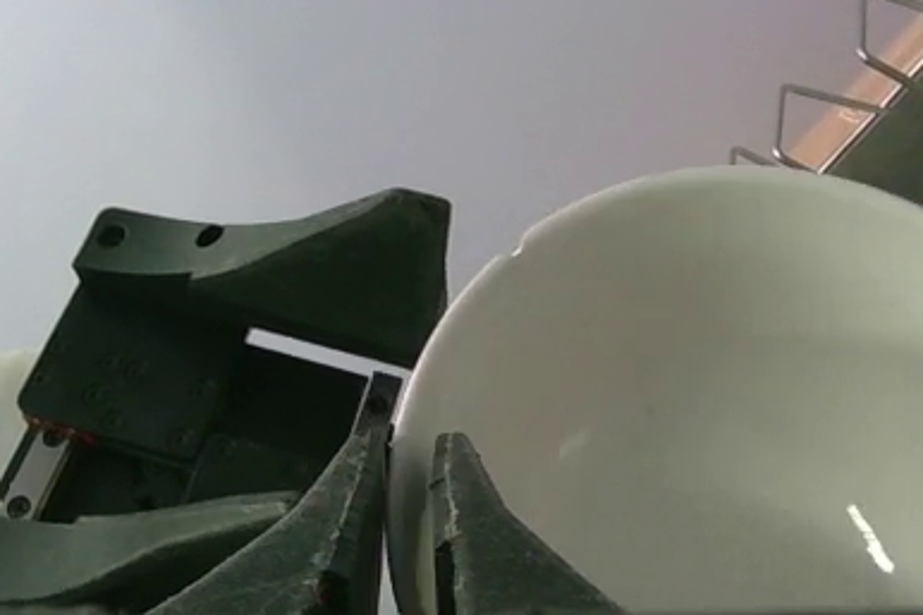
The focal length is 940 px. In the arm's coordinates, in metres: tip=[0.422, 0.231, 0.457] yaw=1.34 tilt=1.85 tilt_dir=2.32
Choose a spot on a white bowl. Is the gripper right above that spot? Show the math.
White bowl: at (761, 391)
Spot straight below the gripper: (415, 448)
Error right in the picture ≈ 0.030 m
Error up in the picture ≈ 0.024 m
Picture right, in the arm's axes = (cos(yaw), sin(yaw)) = (cos(1.34), sin(1.34)) = (0.229, 0.973)
Picture up, in the arm's axes = (-sin(yaw), cos(yaw)) = (-0.973, 0.229)
Move = error right × picture right + error up × picture up = 0.030 × (0.229, 0.973) + 0.024 × (-0.973, 0.229) = (-0.016, 0.035) m
Target = tip + move = (0.422, 0.231) + (-0.016, 0.035) = (0.406, 0.266) m
Distance to move = √((-0.016)² + 0.035²) = 0.038 m
Lined up (within 0.02 m)? 0.038 ≥ 0.02, so no
